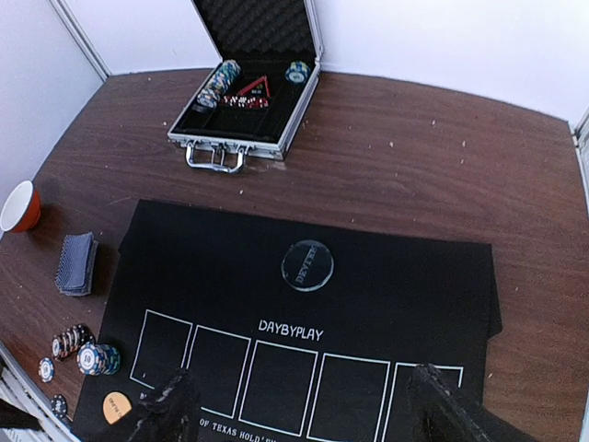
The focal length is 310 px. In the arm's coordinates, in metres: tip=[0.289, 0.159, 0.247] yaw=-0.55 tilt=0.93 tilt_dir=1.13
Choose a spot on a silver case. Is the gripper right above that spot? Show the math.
Silver case: at (219, 146)
Going straight down, the gripper lands at: (338, 381)
Error right in the image: about -0.151 m
Error up in the image: about 0.318 m
Image right, in the arm's axes = (cos(yaw), sin(yaw)) = (cos(-0.55), sin(-0.55)) = (0.853, -0.523)
Image up, in the arm's axes = (-sin(yaw), cos(yaw)) = (0.523, 0.853)
Move = error right * image right + error up * image up = -0.151 * (0.853, -0.523) + 0.318 * (0.523, 0.853) = (0.038, 0.350) m
Goal = tip + move = (0.289, 0.159) + (0.038, 0.350) = (0.327, 0.509) m
Distance to move = sqrt(0.038^2 + 0.350^2) = 0.352 m
Lined up (within 0.02 m)? 0.352 >= 0.02, so no
